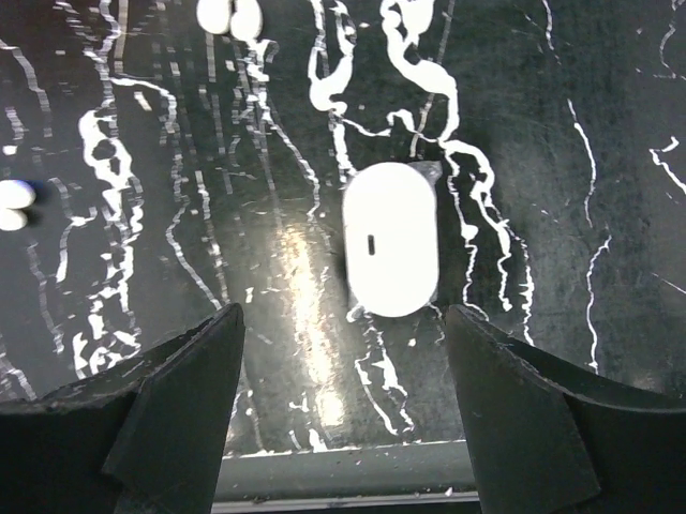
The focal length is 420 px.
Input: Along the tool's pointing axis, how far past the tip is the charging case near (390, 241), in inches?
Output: 1.6 inches.
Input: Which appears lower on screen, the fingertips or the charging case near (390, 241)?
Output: The fingertips.
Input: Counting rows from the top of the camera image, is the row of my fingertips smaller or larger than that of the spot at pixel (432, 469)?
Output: Smaller.
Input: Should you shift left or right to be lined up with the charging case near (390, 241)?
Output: Right.
